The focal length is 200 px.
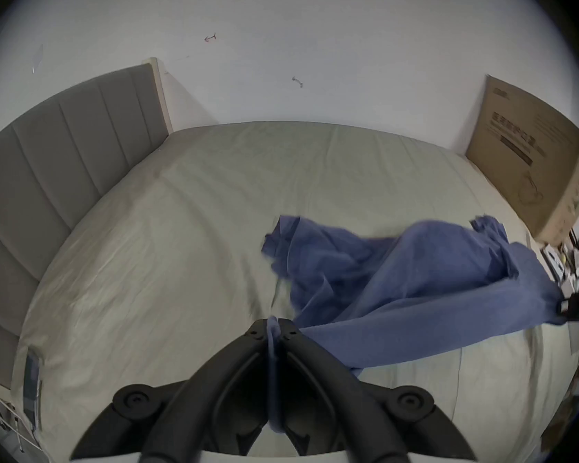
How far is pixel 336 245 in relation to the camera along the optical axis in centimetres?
25.2

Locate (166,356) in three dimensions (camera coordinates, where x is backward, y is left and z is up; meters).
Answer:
(-0.159, 0.134, -0.139)

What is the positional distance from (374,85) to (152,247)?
90.2 centimetres

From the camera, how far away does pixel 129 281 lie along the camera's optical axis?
21.8 cm

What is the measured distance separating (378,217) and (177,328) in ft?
1.14

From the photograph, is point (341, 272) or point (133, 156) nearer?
point (341, 272)

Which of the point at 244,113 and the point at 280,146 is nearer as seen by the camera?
the point at 280,146

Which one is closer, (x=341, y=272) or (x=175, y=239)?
(x=341, y=272)

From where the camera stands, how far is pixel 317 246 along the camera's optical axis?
0.25 m

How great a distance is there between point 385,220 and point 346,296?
0.18 metres

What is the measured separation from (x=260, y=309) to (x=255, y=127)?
0.66m

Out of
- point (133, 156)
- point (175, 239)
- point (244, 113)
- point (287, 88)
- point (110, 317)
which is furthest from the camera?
point (244, 113)

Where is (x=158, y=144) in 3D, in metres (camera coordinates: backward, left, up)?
(-0.634, 0.532, 0.368)

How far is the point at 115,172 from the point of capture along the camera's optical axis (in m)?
0.44

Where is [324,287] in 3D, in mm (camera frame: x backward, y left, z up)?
(-210, -40, -62)

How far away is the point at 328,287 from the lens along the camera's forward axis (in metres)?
0.21

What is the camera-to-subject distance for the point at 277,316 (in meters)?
0.20

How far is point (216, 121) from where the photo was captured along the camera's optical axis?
2.426 feet

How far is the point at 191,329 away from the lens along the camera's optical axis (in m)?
0.18

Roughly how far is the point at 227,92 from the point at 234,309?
82.1 cm

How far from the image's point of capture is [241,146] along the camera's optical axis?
0.52 m

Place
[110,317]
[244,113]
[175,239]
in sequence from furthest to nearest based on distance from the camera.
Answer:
[244,113] → [175,239] → [110,317]
